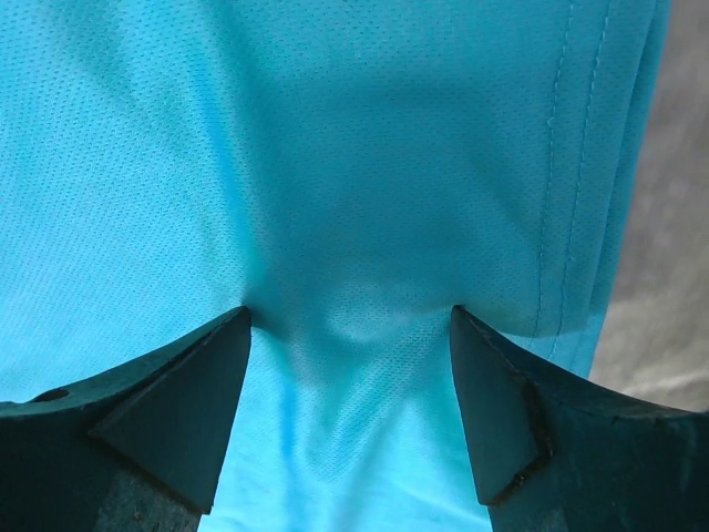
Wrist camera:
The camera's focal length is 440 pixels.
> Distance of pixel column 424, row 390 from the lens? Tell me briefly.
Seen from the camera, pixel column 424, row 390 lies at a depth of 16.5 cm.
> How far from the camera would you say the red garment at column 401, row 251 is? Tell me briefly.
I don't see the red garment anywhere in the frame.
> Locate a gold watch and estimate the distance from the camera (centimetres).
This photo doesn't show any gold watch.
